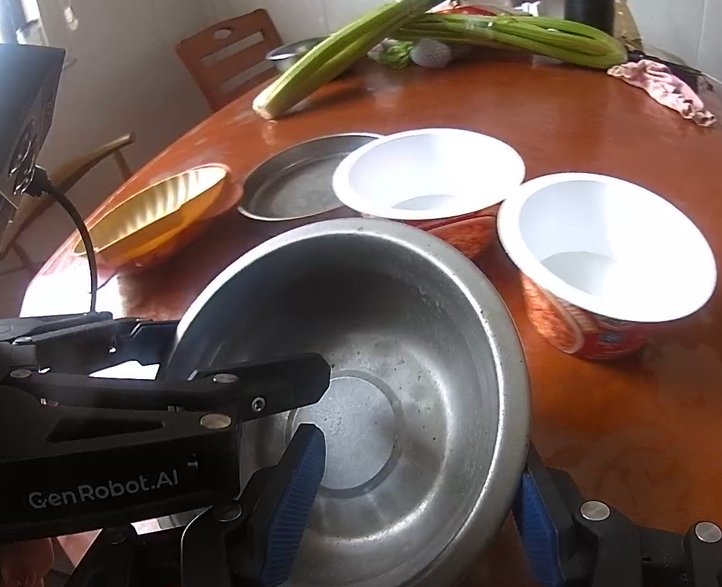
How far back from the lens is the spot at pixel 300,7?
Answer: 1112 mm
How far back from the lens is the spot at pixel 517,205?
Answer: 180 mm
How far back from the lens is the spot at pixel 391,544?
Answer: 115 mm
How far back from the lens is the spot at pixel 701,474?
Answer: 115 mm
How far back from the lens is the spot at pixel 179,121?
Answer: 1245 mm
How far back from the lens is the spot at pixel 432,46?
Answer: 523 mm
